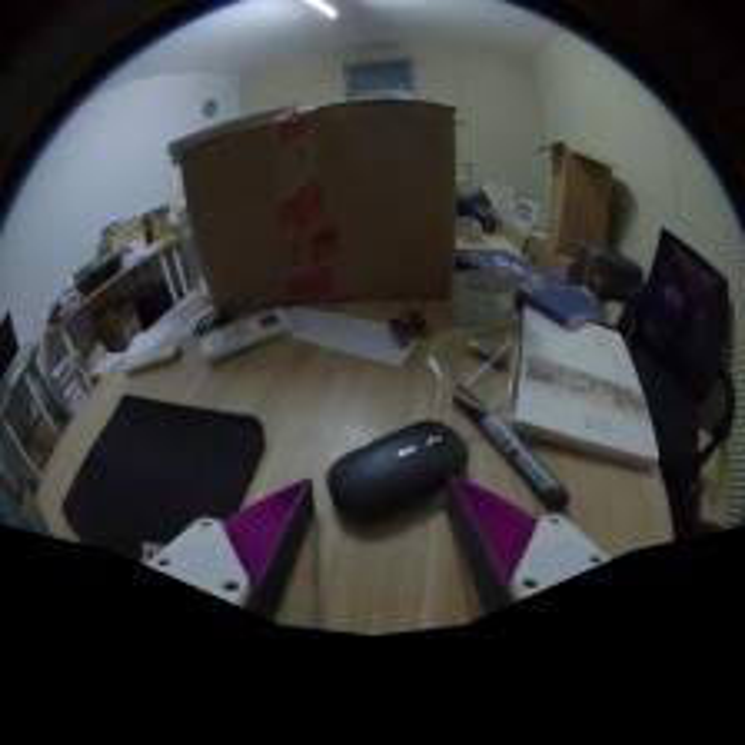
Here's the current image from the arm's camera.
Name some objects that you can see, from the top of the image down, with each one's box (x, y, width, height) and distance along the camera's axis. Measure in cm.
1. cardboard box: [176, 100, 280, 213]; 34.0 cm
2. cardboard box: [525, 229, 47, 50]; 187.4 cm
3. blue book: [456, 249, 153, 80]; 36.4 cm
4. white book: [512, 306, 147, 160]; 24.2 cm
5. white paper sheet: [289, 306, 127, 60]; 37.0 cm
6. white power strip: [200, 309, 93, 54]; 34.5 cm
7. white paper sheet: [126, 309, 84, 50]; 44.1 cm
8. black marker pen: [452, 386, 117, 126]; 17.7 cm
9. black computer mouse: [326, 419, 143, 100]; 17.5 cm

